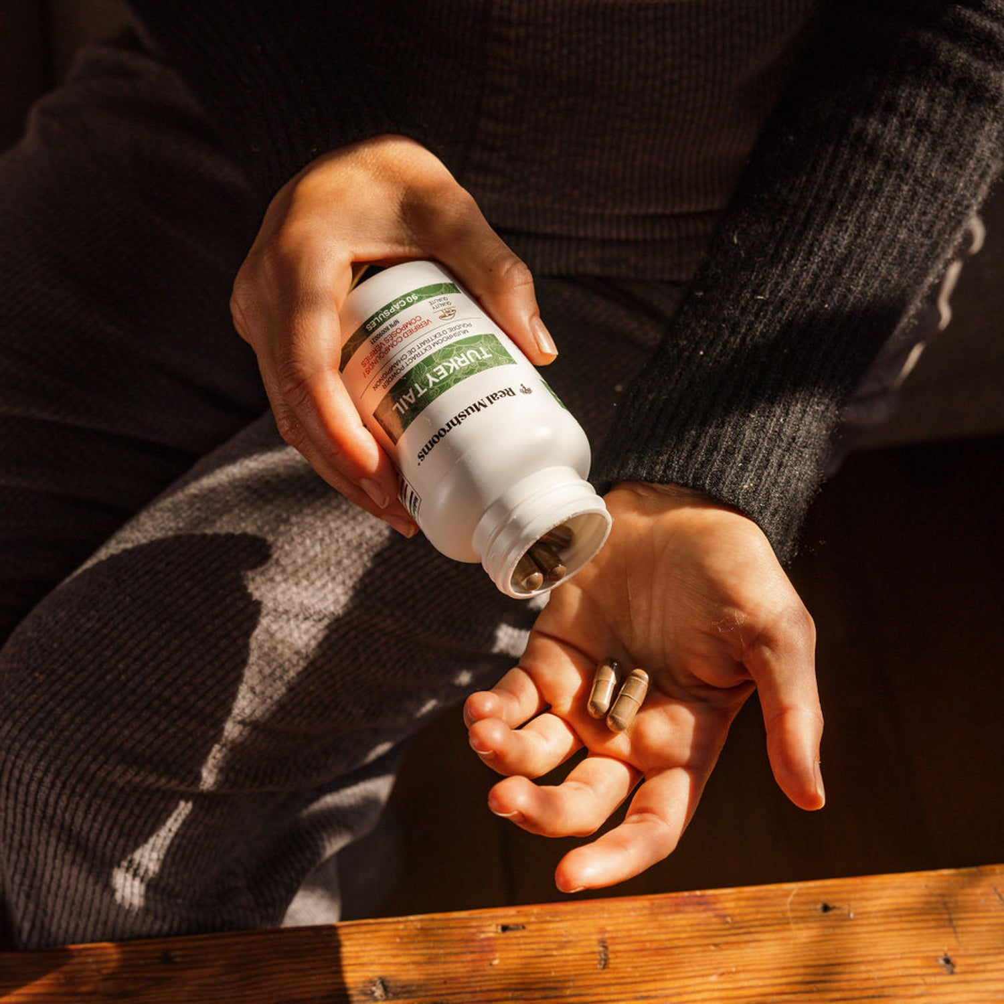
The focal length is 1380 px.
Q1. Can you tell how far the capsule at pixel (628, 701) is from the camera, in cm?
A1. 43.1 centimetres

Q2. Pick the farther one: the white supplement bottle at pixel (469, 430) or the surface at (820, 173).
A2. the surface at (820, 173)

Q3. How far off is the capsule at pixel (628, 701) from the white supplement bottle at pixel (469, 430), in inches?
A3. 4.0 inches

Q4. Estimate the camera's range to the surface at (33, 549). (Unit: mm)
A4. 537 millimetres

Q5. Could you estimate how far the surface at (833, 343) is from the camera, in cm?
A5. 47.9 centimetres

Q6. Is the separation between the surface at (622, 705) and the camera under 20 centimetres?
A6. nope

